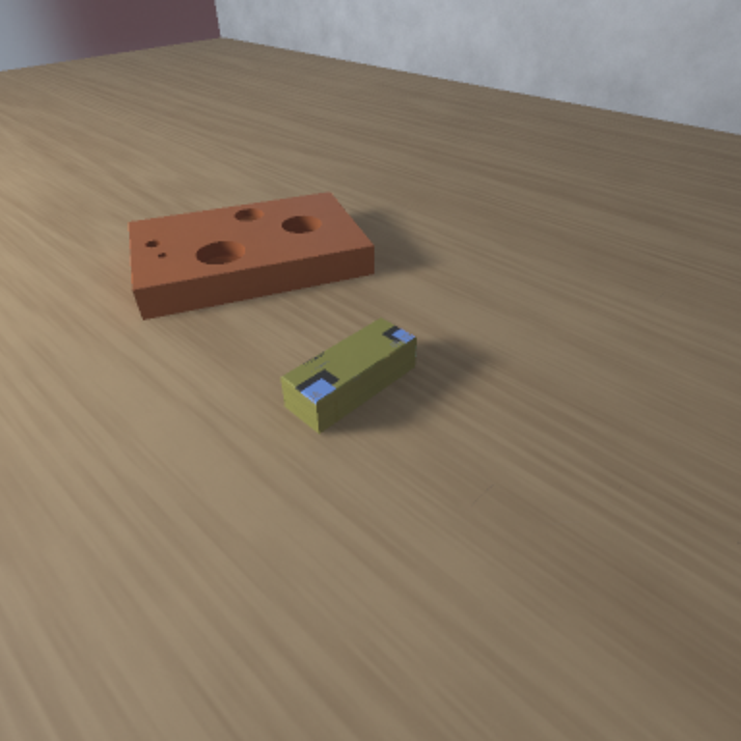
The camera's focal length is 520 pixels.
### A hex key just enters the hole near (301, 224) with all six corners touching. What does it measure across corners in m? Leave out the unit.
0.032

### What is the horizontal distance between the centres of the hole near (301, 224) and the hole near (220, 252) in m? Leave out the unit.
0.071

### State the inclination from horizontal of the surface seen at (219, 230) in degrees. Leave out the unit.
0

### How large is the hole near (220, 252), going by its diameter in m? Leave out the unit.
0.035

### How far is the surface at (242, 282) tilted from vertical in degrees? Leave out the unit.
0

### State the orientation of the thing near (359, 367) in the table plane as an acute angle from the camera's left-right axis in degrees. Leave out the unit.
45

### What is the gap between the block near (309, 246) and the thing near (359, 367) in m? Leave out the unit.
0.086

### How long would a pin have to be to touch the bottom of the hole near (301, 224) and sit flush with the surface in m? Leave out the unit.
0.013

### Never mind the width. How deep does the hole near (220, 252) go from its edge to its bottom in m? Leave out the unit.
0.012

